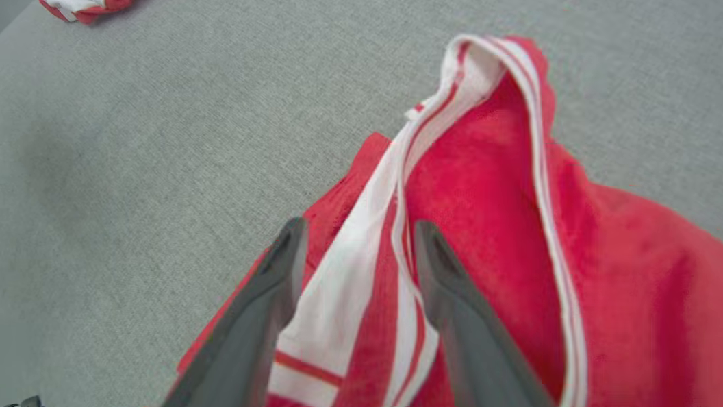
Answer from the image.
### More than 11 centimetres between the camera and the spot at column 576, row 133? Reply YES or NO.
YES

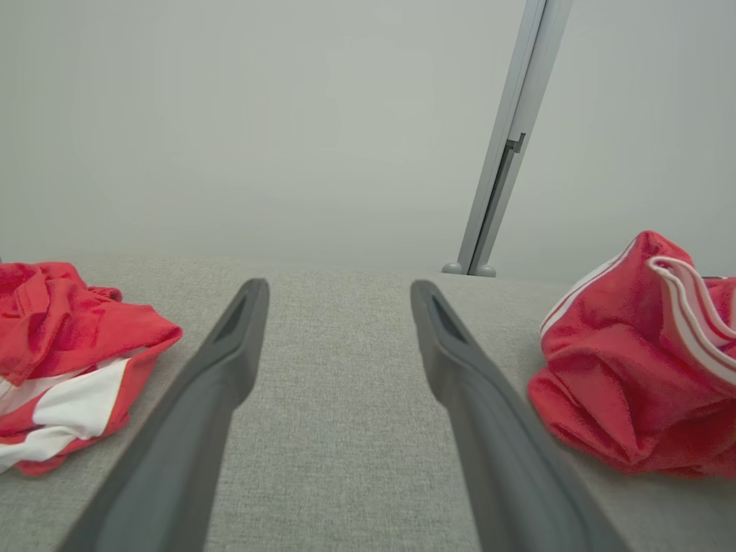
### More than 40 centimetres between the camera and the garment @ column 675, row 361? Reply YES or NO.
NO

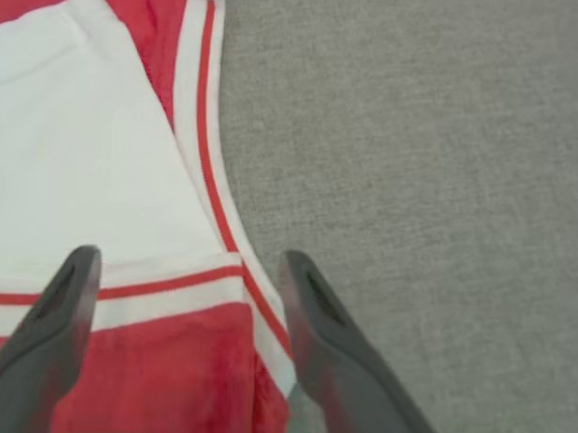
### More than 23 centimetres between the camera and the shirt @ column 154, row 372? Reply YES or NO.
NO

